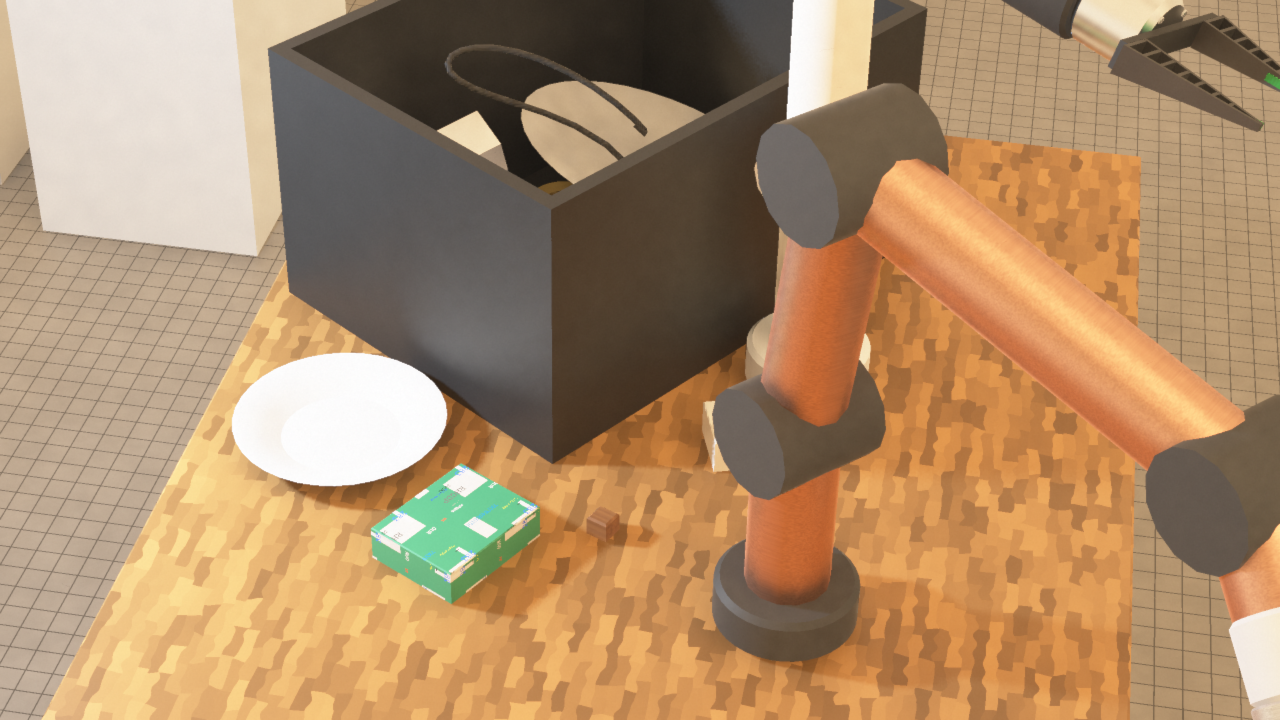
Depth of the plate at <339, 419> from the viewer? (in m) Round it. Answer: 1.7 metres
nearer the camera? the block at <603, 523> or the point at <750, 74> Answer: The block at <603, 523>
I want the depth gap: how far behind the box at <455, 533> is the point at <265, 142>? (in m) Round it. Answer: 1.5 metres
So how far is the plate at <339, 419> from the box at <455, 533>? (in m) Round it. Answer: 0.2 metres
What distance separates the point at <946, 230> from the camera? (in m) Round it. Answer: 1.3 metres
